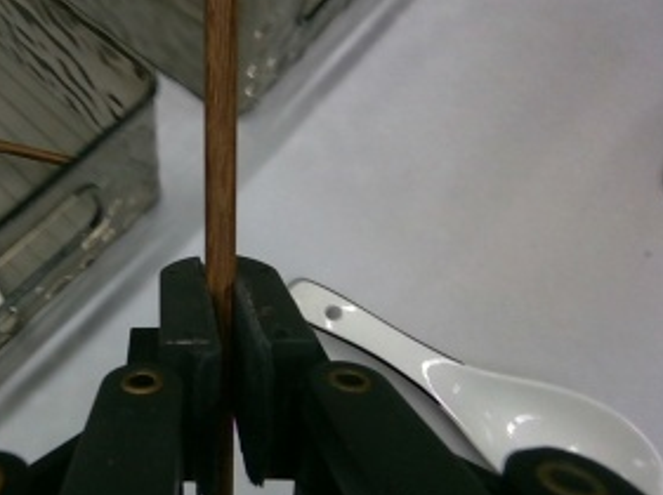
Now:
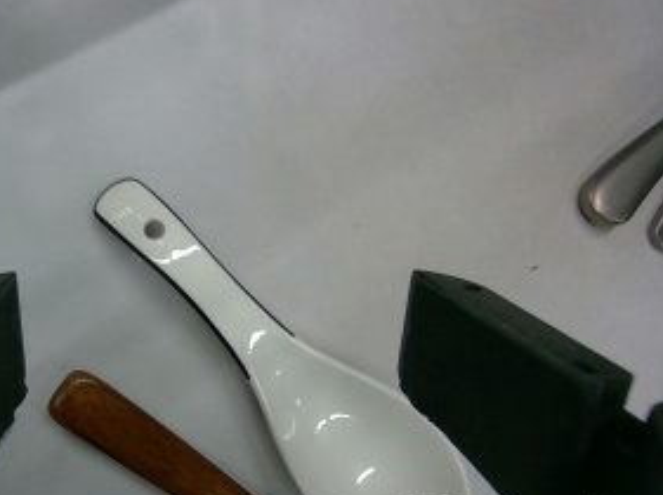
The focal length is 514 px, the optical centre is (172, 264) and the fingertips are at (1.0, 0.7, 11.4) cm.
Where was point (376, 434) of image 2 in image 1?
[562, 426]
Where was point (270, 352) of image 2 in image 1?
[443, 376]
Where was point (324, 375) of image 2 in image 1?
[498, 387]
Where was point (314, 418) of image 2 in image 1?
[503, 422]
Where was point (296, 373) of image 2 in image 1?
[473, 389]
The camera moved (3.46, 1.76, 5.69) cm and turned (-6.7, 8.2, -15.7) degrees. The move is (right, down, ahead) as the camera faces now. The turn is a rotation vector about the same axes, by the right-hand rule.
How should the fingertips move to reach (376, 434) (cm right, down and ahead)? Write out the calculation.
Same point in image 1: (562, 426)
Lens distortion: small, but the parallax is too slight for a reliable depth
Depth ≈ 14.9 cm
Right of the camera = (x - centre x) * depth / focal length = (376 - 172) * 14.9 / 514 = 5.9 cm
Down from the camera = (y - centre y) * depth / focal length = (434 - 264) * 14.9 / 514 = 4.9 cm
Offset = (right, down, depth) - fingertips = (5.9, 4.9, 14.9) - (1.0, 0.7, 11.4) = (4.9, 4.2, 3.5) cm
Would closing now pinch that exact spot? no
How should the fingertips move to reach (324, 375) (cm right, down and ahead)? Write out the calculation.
Same point in image 1: (498, 387)
Lens distortion: too large to triangulate
Depth ≈ 15.1 cm
Right of the camera = (x - centre x) * depth / focal length = (324 - 172) * 15.1 / 514 = 4.5 cm
Down from the camera = (y - centre y) * depth / focal length = (375 - 264) * 15.1 / 514 = 3.3 cm
Offset = (right, down, depth) - fingertips = (4.5, 3.3, 15.1) - (1.0, 0.7, 11.4) = (3.5, 2.6, 3.7) cm
Would closing now pinch that exact spot? no
